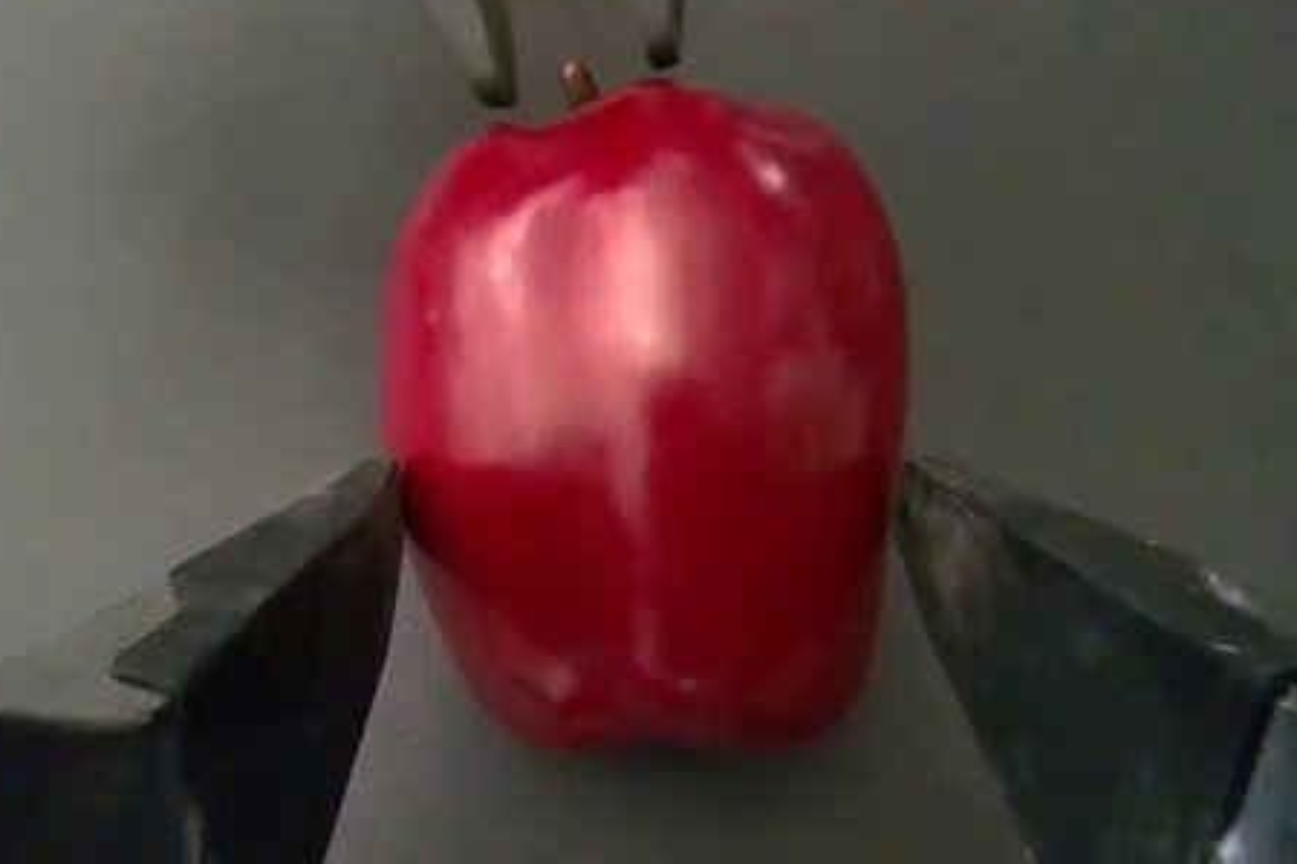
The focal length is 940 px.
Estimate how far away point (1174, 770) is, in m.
0.064
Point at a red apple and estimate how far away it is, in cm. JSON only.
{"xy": [645, 316], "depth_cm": 9.6}
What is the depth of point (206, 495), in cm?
15.5
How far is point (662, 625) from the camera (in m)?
0.100
